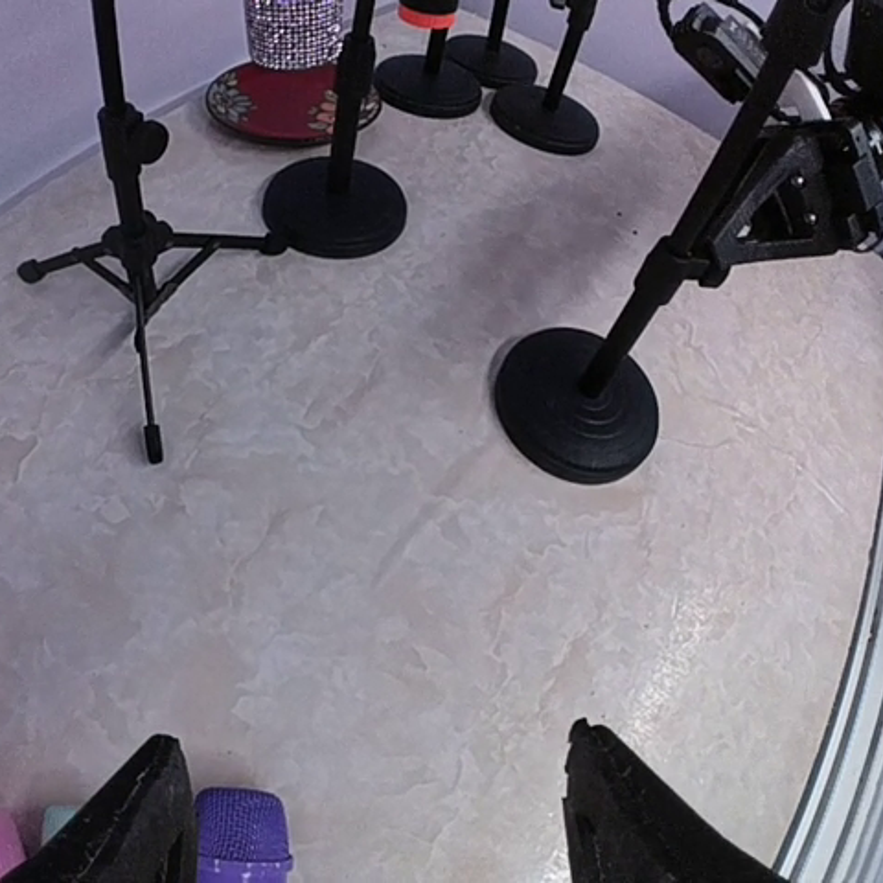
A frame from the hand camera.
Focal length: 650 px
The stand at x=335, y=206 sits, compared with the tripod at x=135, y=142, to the right in the photo.
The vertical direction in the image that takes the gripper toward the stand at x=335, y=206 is up.
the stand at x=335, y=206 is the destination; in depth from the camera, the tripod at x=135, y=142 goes farther
